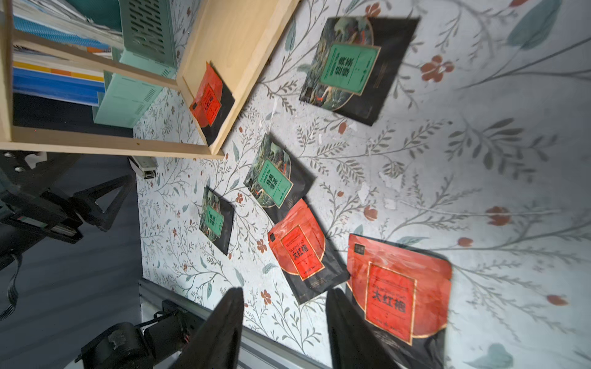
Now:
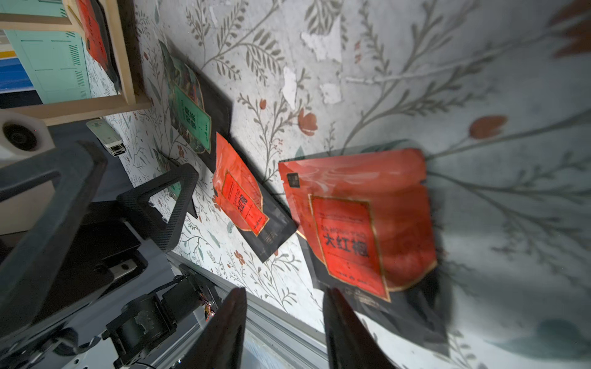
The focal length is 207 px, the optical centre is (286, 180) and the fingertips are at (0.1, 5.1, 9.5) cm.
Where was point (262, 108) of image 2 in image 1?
[339, 195]
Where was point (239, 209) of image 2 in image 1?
[293, 256]
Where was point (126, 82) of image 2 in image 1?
[219, 141]
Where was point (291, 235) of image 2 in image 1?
[340, 283]
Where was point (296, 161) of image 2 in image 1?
[366, 238]
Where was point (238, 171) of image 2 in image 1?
[309, 228]
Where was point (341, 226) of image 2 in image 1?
[390, 289]
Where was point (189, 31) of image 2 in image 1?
[295, 136]
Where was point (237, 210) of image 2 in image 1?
[290, 255]
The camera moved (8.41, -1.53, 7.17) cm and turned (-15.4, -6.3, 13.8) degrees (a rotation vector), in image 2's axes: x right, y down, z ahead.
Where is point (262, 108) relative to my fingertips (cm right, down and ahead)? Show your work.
Same point in image 1: (339, 195)
Lens distortion: small
Without the rotation = (339, 195) rotated by (15.4, 6.3, -13.8) degrees = (361, 122)
Disparity in x = 361 - 262 = 99 px
Pixels from centre = 361 - 286 = 75 px
Depth = (focal length * move right - pixels from centre * move ahead) / disparity = (207 * 8.41 - 75 * 7.17) / 99 = (1740.87 - 537.75) / 99 = 1203.12 / 99 = 12.2 cm
Right of the camera ~ -1.4 cm
Down from the camera ~ -4.0 cm
From the fingertips = (right, down, depth) - fingertips = (-1.4, -4.0, 12.2) - (0.1, 5.1, 9.5) = (-1.5, -9.1, 2.7) cm
Would closing now pinch that exact spot? no
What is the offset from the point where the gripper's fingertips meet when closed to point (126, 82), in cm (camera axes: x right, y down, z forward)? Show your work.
Same point in image 1: (219, 141)
Lens distortion: small
Without the rotation = (219, 141) rotated by (15.4, 6.3, -13.8) degrees = (225, 98)
Disparity in x = 225 - 126 = 99 px
Pixels from centre = 225 - 286 = -61 px
Depth = (focal length * move right - pixels from centre * move ahead) / disparity = (207 * 8.41 - (-61) * 7.17) / 99 = (1740.87 - (-437.37)) / 99 = 2178.24 / 99 = 22.0 cm
Right of the camera ~ -17.1 cm
Down from the camera ~ -9.8 cm
From the fingertips = (right, down, depth) - fingertips = (-17.1, -9.8, 22.0) - (0.1, 5.1, 9.5) = (-17.2, -14.9, 12.5) cm
Would closing now pinch that exact spot? no
